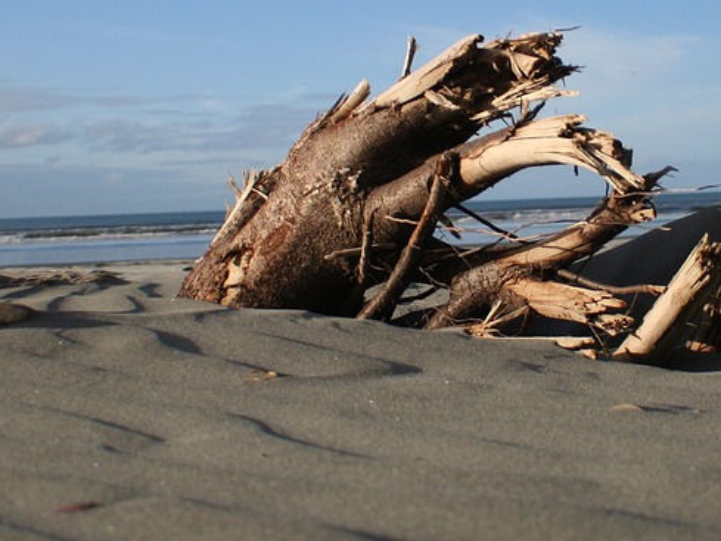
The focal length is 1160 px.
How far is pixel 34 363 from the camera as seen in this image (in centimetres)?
371

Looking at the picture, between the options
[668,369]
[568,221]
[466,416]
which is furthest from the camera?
[568,221]

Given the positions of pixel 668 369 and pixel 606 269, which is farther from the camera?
pixel 606 269

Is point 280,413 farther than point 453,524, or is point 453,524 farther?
point 280,413

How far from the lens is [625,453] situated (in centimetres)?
247

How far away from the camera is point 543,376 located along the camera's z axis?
3.62 metres

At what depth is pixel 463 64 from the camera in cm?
475

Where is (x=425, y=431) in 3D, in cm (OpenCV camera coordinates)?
(16, 37, 277)

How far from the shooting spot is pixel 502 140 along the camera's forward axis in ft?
15.0

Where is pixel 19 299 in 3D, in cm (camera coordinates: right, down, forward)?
(-167, 13, 599)

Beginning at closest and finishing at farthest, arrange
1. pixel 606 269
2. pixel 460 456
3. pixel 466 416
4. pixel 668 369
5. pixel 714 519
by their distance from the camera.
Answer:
1. pixel 714 519
2. pixel 460 456
3. pixel 466 416
4. pixel 668 369
5. pixel 606 269

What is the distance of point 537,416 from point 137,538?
4.18 ft

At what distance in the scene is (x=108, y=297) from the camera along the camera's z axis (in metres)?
5.53

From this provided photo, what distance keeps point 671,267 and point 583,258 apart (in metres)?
1.74

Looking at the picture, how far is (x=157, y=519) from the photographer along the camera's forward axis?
6.82 ft

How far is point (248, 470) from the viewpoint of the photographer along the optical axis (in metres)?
2.41

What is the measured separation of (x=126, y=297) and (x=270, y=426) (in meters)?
2.71

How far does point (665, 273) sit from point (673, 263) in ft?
0.41

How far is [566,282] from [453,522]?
283 cm

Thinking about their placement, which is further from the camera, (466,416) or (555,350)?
(555,350)

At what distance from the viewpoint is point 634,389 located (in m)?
3.40

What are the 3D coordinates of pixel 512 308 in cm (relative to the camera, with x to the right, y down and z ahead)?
(61, 15, 462)

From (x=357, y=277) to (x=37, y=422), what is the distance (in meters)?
2.30
